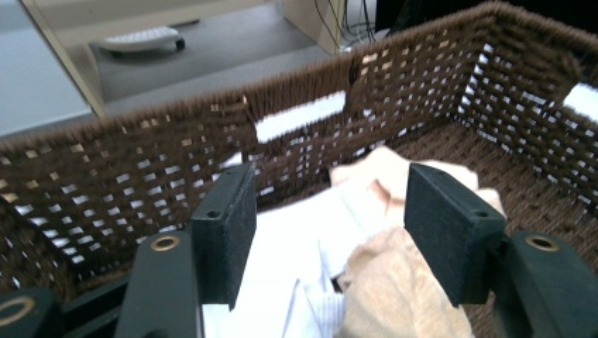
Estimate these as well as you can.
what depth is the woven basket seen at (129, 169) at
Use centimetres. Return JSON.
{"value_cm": 18.4}
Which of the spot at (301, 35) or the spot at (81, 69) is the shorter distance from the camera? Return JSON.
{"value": "spot at (81, 69)"}
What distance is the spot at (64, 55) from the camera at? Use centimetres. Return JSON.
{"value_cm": 110.0}
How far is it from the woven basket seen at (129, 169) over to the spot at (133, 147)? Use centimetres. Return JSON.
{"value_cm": 1.6}
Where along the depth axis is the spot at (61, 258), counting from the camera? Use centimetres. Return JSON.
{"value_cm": 20.0}
